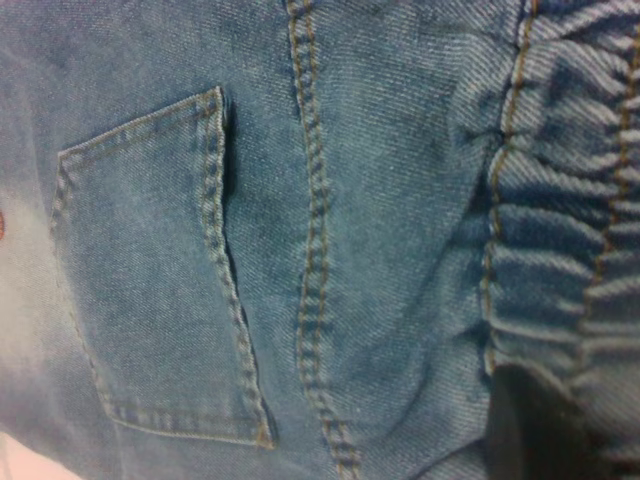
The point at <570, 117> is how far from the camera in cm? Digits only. 10.4
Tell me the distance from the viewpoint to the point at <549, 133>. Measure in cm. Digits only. 10.6
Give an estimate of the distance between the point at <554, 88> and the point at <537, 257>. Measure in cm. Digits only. 3.0
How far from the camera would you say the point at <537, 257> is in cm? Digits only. 11.1
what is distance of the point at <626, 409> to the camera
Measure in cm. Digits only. 10.8
